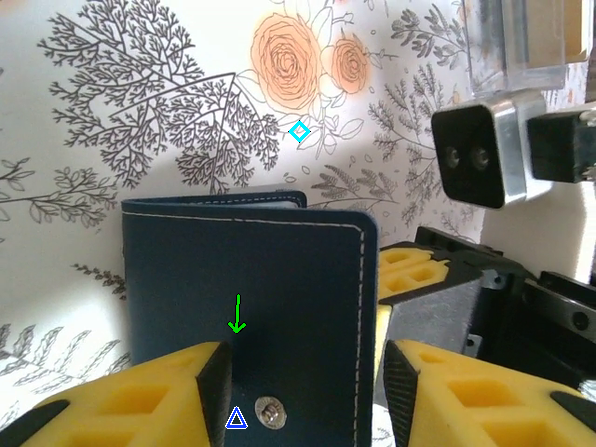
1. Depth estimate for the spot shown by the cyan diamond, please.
Approximately 16.4cm.
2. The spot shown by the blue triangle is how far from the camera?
Approximately 10.3cm.
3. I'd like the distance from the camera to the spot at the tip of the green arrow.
Approximately 9.8cm.
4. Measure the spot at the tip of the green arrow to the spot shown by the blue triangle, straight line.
Approximately 2.6cm.
